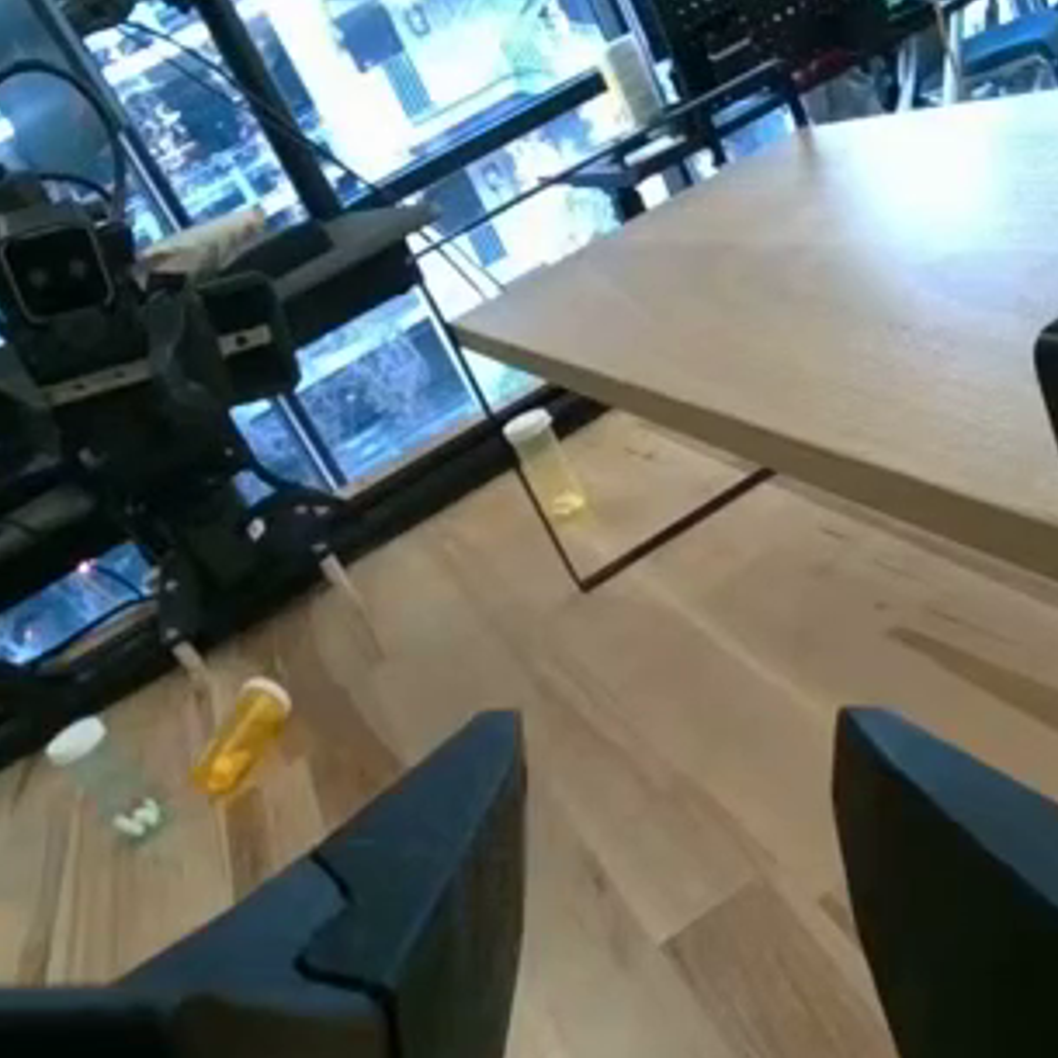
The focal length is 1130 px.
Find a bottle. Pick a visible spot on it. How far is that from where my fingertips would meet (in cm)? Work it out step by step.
Where the fingertips would meet: pixel (698, 752), depth ≈ 10.9 cm
Bottle: pixel (258, 719), depth ≈ 56.5 cm
Ahead = object depth - fingertip depth = 56.5 - 10.9 = 45.6 cm
Right of the fingertips ≈ -17.7 cm
Down from the fingertips ≈ 6.1 cm
Total distance = sqrt(ahead^2 + right^2 + down^2) = sqrt(45.6^2 + (-17.7)^2 + 6.1^2) = 49.3 cm
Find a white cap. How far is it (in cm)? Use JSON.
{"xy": [78, 737], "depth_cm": 52.0}
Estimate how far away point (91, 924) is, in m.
0.49
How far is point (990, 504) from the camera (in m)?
0.17
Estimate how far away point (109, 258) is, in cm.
56.3
